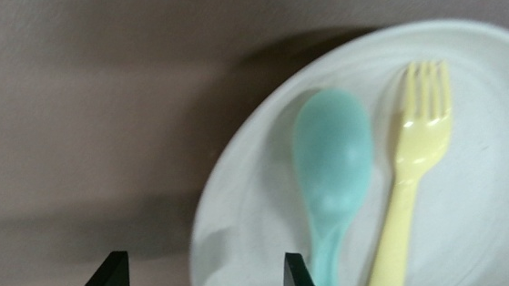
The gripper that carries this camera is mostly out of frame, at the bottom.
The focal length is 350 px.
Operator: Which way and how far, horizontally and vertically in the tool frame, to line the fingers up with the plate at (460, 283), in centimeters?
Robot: You'd move 14.9 cm to the right and 2.2 cm down.
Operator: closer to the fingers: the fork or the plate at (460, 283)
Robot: That would be the fork.
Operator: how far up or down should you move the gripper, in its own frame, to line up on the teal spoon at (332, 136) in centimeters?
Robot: I'd say 6.9 cm up.
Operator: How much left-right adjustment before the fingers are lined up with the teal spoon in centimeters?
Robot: My estimate is 5.4 cm to the right.
